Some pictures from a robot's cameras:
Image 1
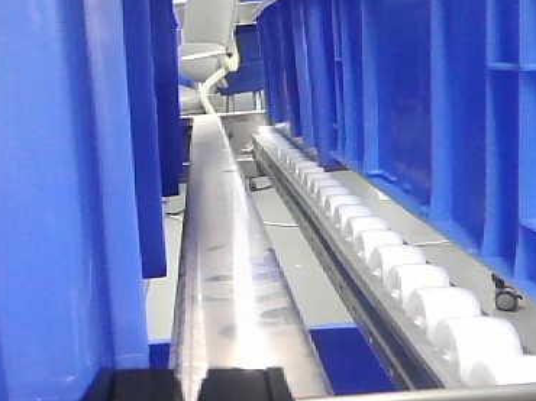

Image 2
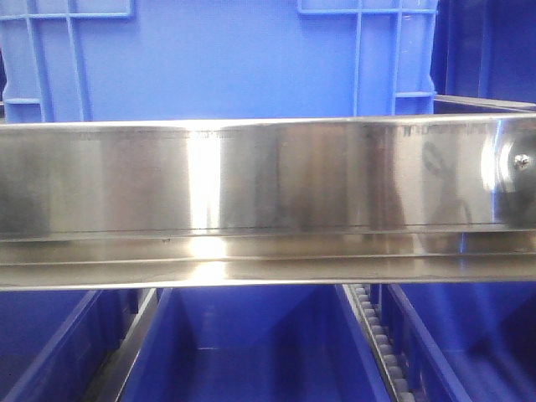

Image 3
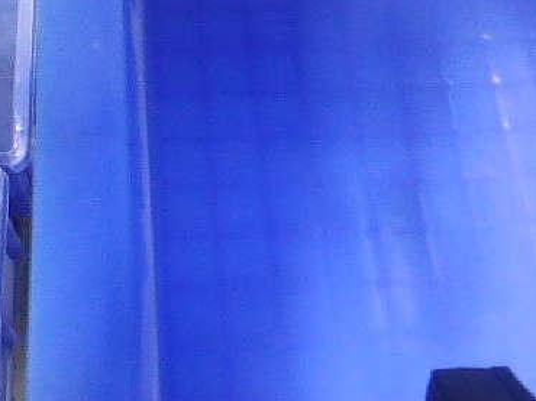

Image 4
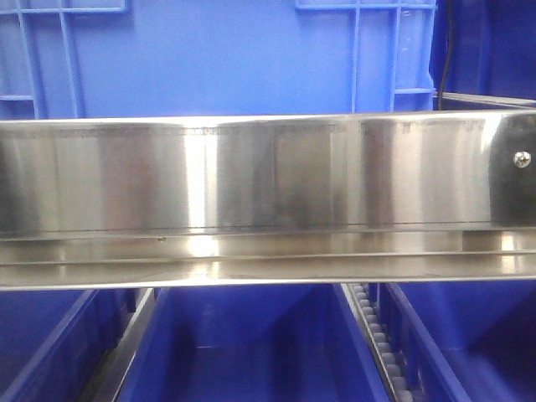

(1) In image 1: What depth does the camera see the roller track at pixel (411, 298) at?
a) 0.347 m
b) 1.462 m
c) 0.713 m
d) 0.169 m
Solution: a
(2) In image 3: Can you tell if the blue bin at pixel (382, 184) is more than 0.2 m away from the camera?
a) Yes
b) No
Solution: a
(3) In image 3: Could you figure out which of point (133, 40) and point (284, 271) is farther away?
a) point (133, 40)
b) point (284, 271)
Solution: b
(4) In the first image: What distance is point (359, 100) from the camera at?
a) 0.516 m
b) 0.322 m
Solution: a
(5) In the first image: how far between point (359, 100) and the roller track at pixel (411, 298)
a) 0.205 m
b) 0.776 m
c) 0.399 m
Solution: a
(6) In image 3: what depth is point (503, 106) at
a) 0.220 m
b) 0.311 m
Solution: b
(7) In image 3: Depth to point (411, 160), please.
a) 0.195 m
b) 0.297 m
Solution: b
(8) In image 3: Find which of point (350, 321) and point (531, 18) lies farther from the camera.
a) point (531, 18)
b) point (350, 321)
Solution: a
